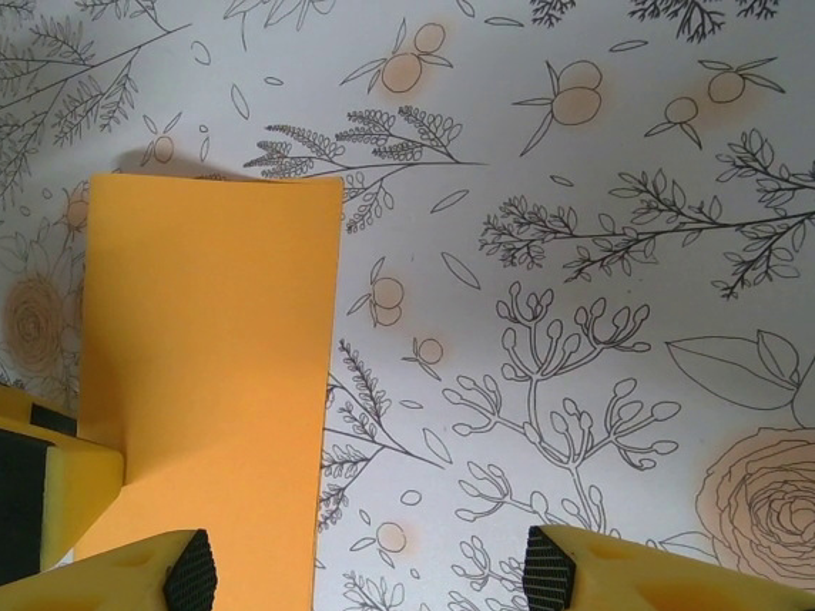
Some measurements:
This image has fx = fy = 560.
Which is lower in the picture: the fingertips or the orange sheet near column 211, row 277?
the fingertips
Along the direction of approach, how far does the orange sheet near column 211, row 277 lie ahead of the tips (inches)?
3.9
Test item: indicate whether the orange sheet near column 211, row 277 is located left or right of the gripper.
left
